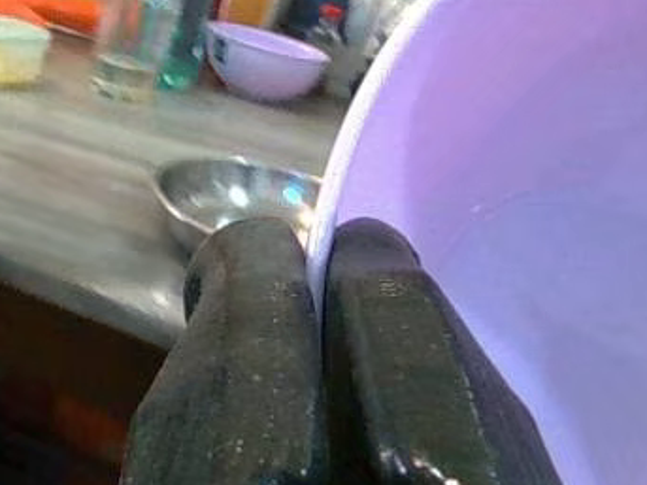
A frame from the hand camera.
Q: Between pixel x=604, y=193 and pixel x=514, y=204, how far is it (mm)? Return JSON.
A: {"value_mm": 17}
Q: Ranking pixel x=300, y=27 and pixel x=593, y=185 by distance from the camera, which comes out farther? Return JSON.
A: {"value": "pixel x=300, y=27"}
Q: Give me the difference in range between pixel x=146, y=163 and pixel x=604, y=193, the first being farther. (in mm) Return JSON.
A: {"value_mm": 386}
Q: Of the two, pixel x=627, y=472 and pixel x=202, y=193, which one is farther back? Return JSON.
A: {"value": "pixel x=202, y=193"}
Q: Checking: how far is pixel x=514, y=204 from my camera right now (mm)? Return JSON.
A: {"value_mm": 135}
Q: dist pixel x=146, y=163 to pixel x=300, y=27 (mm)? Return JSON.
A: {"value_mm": 448}
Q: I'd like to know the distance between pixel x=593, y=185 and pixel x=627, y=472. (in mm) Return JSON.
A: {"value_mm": 52}
